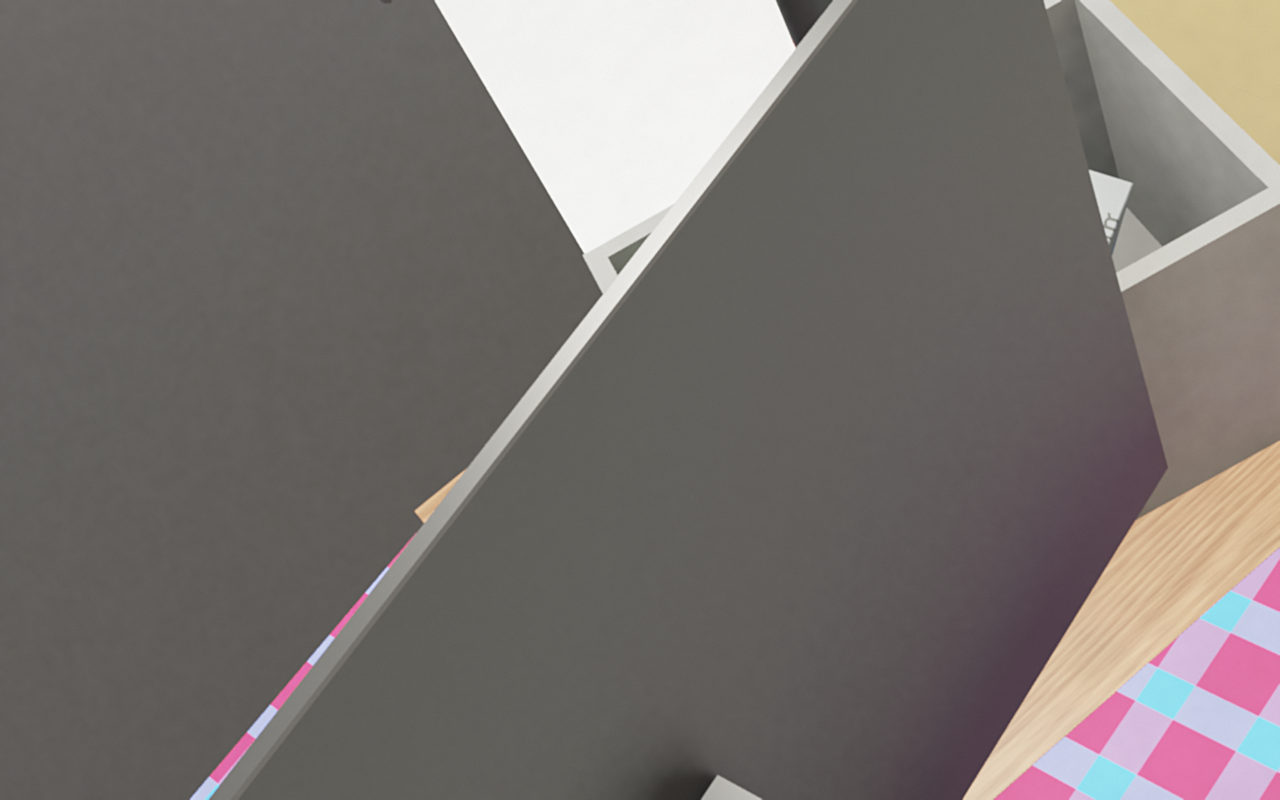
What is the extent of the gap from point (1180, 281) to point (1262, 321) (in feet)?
0.221

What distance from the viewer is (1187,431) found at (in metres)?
0.907

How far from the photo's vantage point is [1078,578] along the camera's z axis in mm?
802

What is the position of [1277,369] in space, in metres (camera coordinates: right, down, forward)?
(0.315, -0.015, 0.899)

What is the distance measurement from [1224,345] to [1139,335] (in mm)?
55

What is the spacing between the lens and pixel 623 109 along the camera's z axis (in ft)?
8.418

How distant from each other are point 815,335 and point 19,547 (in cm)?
87.2

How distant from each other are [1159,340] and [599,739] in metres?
0.408

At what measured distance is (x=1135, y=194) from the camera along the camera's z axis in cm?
103.5

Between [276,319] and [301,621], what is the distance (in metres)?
0.277

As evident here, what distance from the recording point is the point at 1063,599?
0.797 metres

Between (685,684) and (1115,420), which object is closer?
(685,684)

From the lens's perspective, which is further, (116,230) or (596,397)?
(116,230)

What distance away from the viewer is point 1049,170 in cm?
67.0

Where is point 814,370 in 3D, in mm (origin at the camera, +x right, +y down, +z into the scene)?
(57, -10, 592)

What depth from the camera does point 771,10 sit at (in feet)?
8.454

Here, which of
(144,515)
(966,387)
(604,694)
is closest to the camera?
(604,694)

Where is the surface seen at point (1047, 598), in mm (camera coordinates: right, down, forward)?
(176, 86, 784)

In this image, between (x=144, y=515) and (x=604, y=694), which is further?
(x=144, y=515)

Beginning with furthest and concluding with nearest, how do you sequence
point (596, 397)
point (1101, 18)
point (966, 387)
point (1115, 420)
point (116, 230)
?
point (116, 230)
point (1101, 18)
point (1115, 420)
point (966, 387)
point (596, 397)

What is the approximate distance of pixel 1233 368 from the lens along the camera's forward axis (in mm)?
886

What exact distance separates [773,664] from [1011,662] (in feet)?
0.612

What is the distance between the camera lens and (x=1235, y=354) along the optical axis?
879mm
